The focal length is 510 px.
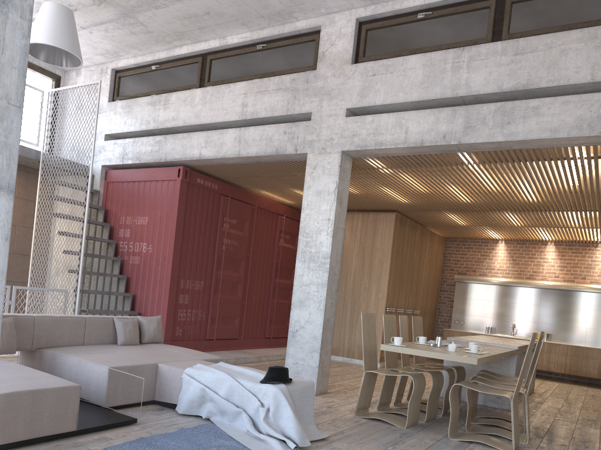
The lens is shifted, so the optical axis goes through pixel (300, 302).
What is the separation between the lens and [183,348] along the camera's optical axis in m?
6.41

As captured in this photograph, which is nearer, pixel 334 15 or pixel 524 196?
pixel 334 15

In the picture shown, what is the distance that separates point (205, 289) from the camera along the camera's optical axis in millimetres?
9185

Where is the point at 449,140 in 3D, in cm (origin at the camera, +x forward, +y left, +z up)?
(603, -175, 190)

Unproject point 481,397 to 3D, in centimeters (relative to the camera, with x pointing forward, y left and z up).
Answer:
(741, -261, -137)

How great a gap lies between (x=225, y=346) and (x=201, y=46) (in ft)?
17.0

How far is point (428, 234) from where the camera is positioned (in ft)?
40.8

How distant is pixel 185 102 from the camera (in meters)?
8.25

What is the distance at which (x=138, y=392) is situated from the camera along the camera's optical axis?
518 centimetres

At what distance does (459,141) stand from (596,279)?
317 inches

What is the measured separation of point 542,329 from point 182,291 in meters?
8.54

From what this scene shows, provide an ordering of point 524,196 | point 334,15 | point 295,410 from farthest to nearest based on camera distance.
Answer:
point 524,196 > point 334,15 > point 295,410

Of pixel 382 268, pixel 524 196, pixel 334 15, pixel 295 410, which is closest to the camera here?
pixel 295 410

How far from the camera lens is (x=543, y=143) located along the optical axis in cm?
566

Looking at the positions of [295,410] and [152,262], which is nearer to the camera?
[295,410]

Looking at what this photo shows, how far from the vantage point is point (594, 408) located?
27.2 ft

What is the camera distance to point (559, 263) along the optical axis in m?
12.5

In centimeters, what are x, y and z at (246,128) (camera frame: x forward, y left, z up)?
(759, 79, 257)

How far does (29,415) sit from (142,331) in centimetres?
288

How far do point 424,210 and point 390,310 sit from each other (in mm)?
2152

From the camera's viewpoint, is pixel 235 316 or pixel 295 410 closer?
pixel 295 410

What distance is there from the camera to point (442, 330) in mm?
13852

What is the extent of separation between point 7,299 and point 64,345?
2157 millimetres
